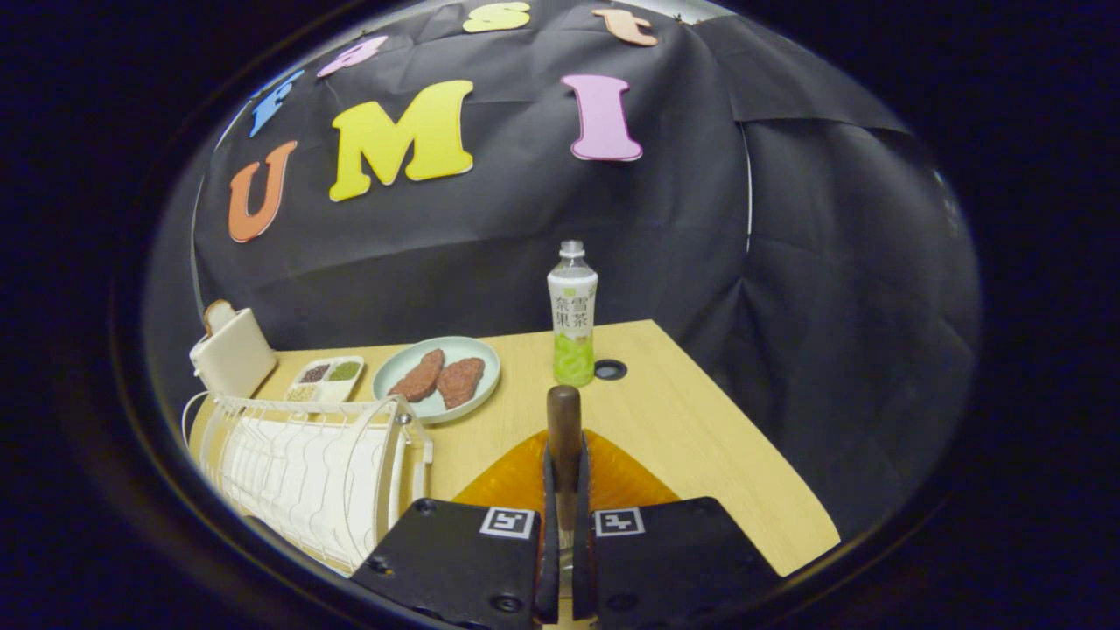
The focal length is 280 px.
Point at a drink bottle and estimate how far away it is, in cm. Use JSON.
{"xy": [571, 316], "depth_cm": 32.4}
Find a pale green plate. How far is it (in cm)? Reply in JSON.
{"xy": [399, 368], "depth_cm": 39.8}
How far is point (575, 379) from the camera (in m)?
0.375
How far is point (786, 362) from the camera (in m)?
0.551
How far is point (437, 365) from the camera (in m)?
0.401
